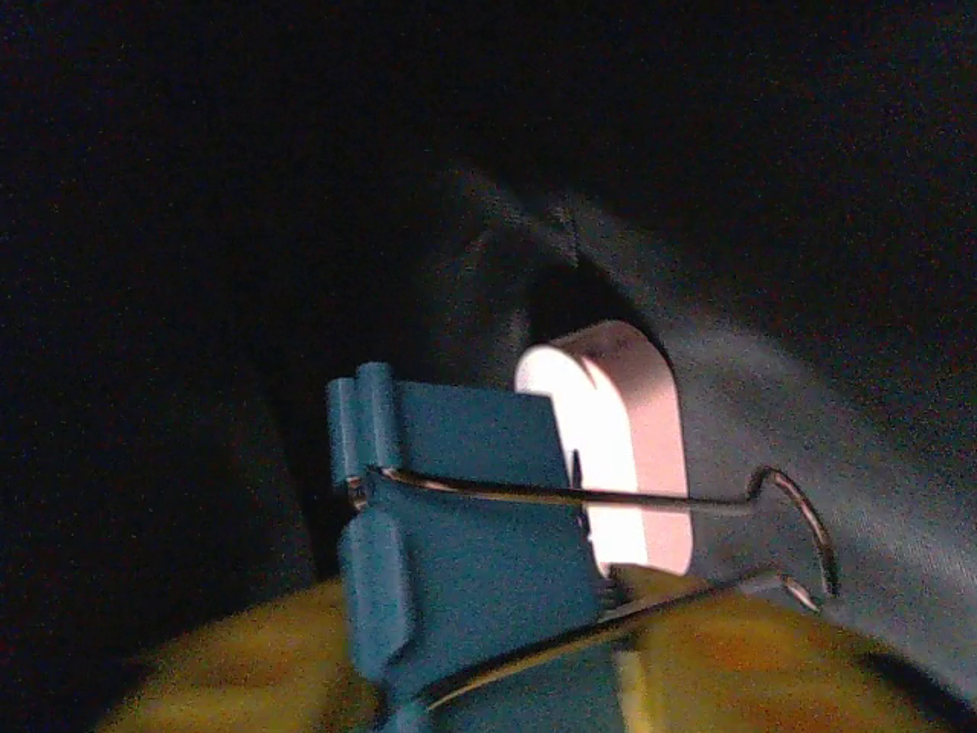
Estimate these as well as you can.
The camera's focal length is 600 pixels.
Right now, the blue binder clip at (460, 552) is 20 mm from the gripper tips.
